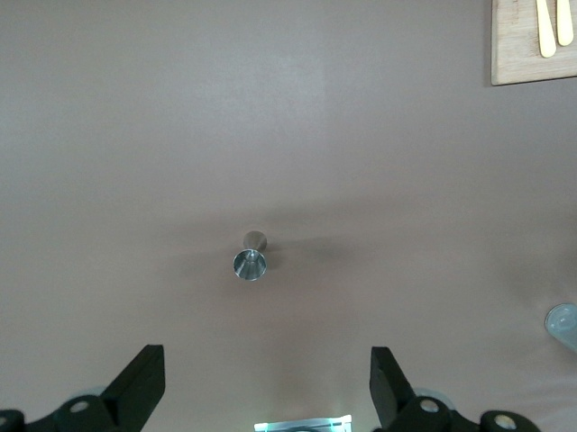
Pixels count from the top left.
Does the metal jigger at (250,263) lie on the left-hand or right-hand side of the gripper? Left
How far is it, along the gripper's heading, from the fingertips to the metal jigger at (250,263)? 34.4 centimeters
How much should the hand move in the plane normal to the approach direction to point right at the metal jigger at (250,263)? 5.1 centimeters left, then 3.2 centimeters down
